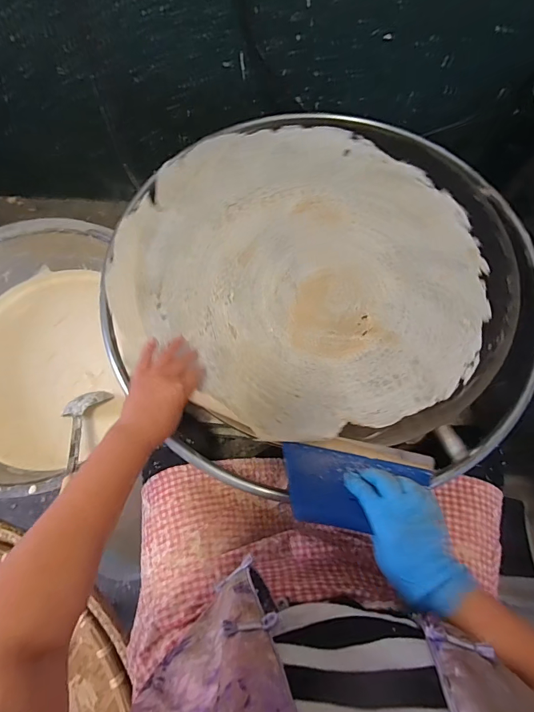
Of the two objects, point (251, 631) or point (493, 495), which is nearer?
point (251, 631)

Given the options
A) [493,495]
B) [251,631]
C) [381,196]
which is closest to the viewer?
[251,631]

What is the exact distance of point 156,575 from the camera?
0.499 m

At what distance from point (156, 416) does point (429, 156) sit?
24.84 inches

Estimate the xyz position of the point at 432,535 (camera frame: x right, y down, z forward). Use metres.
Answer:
(0.164, 0.178, 0.377)

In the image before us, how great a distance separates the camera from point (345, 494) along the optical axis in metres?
0.433

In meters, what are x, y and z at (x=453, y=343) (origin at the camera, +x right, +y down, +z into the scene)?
(0.265, -0.017, 0.544)

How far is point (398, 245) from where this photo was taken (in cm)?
60.4

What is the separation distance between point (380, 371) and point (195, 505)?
1.063 feet

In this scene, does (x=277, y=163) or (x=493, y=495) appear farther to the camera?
(x=277, y=163)

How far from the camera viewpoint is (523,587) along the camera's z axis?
29.30 inches

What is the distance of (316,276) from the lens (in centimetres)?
58.4

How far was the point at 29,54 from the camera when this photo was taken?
87.6cm

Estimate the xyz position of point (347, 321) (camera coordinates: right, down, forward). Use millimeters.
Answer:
(117, -50, 557)

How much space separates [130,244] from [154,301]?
0.106m

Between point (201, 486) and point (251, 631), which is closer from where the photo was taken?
point (251, 631)

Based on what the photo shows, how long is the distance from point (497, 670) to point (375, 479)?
191 millimetres

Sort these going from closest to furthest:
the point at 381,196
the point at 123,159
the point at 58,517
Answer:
the point at 58,517 < the point at 381,196 < the point at 123,159

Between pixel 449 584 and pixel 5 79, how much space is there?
1322 mm

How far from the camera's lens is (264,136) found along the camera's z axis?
675mm

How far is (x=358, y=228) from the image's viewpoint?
0.613 meters

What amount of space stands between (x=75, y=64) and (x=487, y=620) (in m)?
1.249

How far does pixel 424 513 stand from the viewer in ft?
1.271
